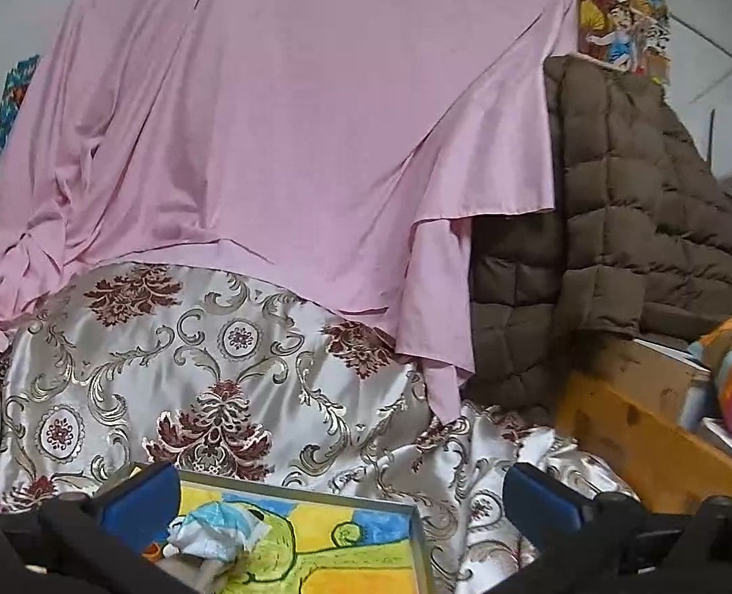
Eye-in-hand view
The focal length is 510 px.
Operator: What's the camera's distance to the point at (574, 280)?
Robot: About 27.4 inches.
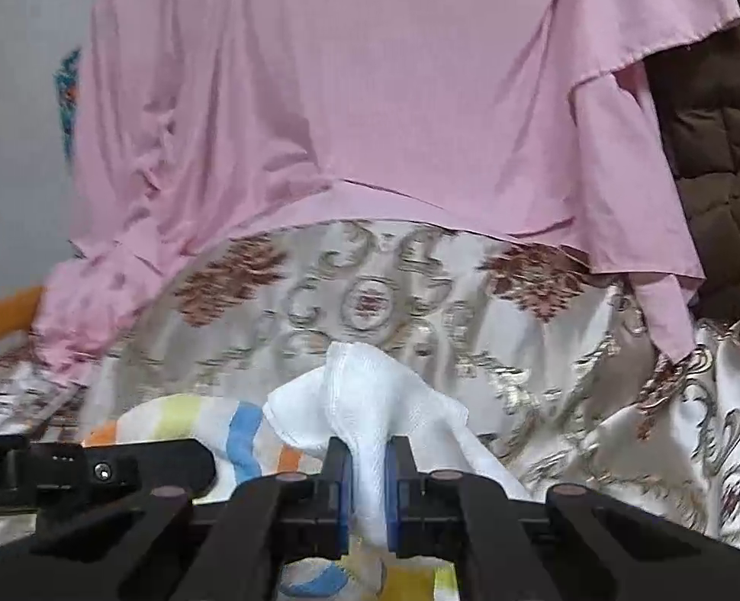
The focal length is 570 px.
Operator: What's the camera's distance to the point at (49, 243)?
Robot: About 47.6 inches.
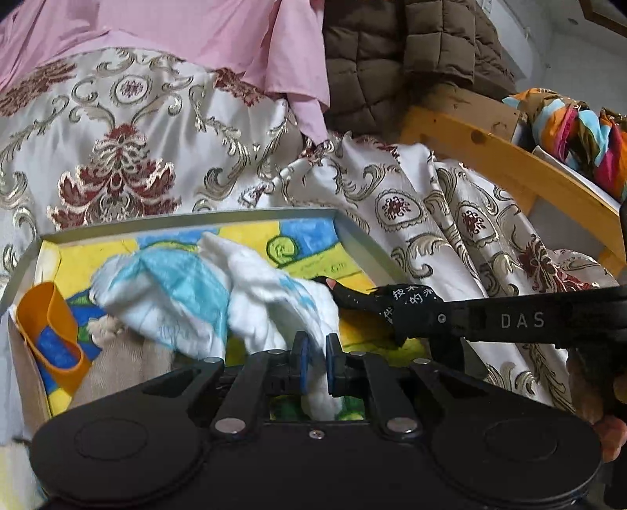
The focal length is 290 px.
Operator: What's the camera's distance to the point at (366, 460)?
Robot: About 1.9 inches.
